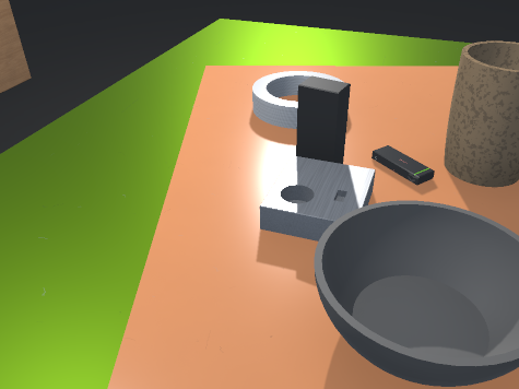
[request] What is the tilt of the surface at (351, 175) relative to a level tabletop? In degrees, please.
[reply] 0 degrees
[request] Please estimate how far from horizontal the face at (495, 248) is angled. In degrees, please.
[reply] 73 degrees
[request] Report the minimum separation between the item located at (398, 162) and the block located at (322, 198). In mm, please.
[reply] 38mm
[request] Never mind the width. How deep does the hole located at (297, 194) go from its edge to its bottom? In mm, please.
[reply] 14mm
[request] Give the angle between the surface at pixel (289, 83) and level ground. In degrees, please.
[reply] 90 degrees
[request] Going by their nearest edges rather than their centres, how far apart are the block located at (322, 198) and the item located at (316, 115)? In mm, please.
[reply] 5mm
